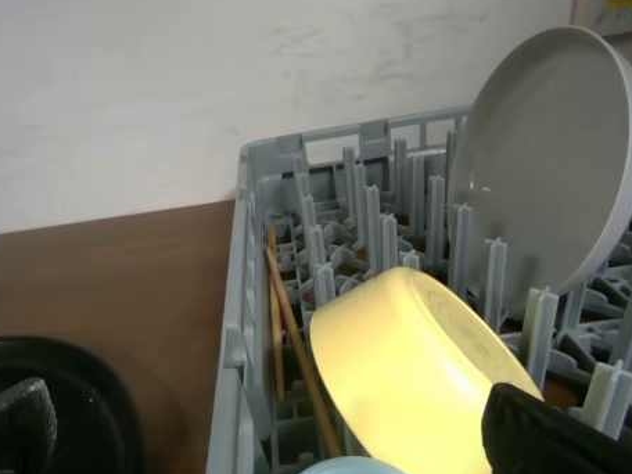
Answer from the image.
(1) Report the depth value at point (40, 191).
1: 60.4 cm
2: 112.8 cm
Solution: 1
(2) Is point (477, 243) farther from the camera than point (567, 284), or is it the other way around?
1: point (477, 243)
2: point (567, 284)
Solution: 1
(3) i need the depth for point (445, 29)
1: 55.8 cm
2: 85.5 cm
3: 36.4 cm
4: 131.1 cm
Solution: 1
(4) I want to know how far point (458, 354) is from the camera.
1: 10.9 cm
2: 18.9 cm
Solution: 2
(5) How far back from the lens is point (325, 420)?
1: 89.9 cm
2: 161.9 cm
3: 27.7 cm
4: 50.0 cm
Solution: 3
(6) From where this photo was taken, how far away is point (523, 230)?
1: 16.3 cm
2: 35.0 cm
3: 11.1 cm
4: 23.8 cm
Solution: 2
